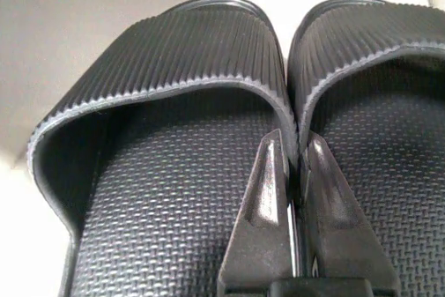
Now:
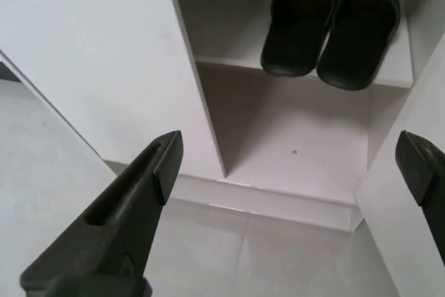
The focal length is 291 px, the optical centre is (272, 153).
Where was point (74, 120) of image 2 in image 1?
out of view
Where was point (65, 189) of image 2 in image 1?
out of view
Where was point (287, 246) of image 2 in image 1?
out of view
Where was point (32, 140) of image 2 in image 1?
out of view
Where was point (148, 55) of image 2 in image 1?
out of view
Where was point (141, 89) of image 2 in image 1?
out of view
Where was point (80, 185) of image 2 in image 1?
out of view
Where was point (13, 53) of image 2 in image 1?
out of view
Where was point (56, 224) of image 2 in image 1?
out of view
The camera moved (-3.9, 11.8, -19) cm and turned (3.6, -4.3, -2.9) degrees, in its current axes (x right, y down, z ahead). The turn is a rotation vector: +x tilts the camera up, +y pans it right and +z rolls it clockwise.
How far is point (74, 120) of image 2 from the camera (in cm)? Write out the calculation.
Same point in image 1: out of view, so can't triangulate
Depth by eye ~ 47.2 cm
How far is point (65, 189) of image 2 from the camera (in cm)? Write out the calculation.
Same point in image 1: out of view, so can't triangulate
Depth by eye ~ 70.4 cm
